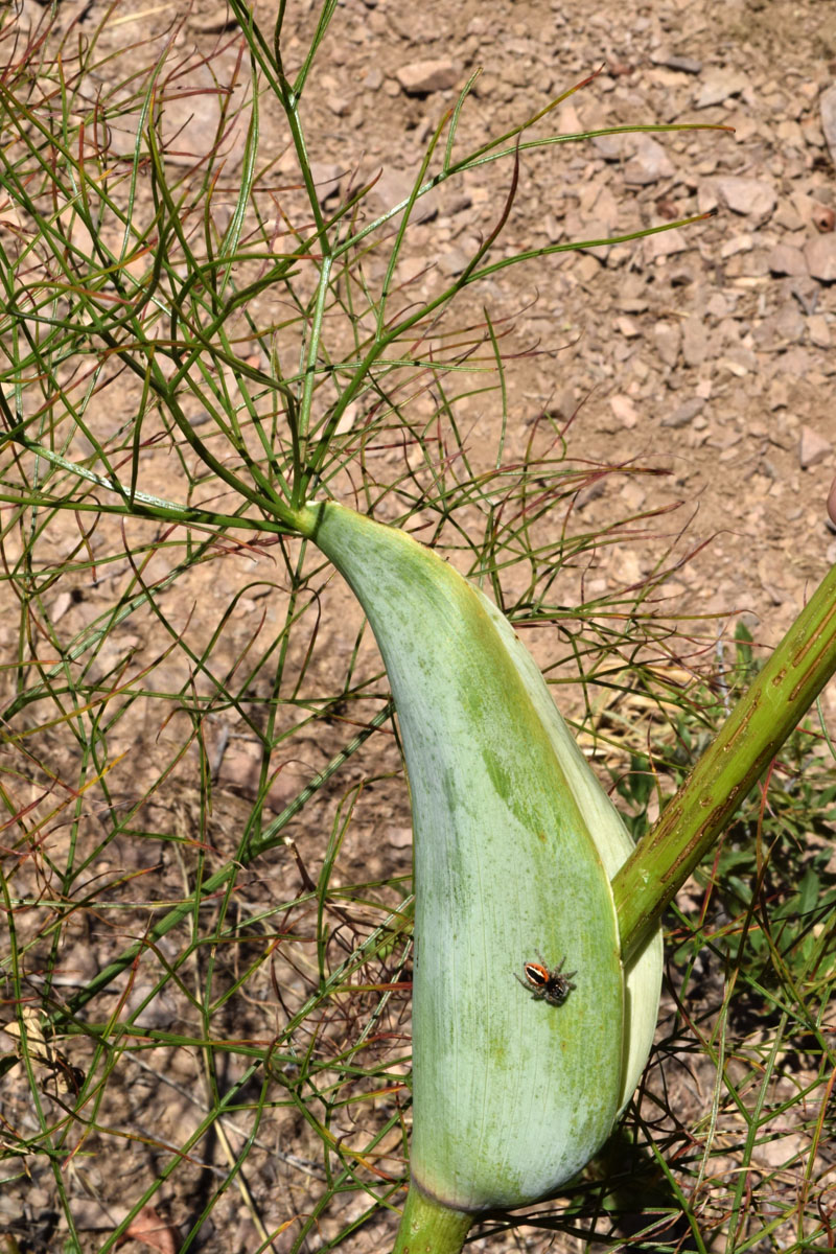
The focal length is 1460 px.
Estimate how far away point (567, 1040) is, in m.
0.269
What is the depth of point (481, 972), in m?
0.270
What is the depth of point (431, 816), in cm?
27.3
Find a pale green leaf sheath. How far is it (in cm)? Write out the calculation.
Pixel: (498, 890)
Edge pixels: (419, 544), (549, 1191)
Size in pixels = √((549 - 419)² + (1191 - 544)²) = 660 px
Real size ≈ 12.2 cm
Depth = focal length × real size / size in pixels = 1460 × 12.2 / 660 = 27.0 cm
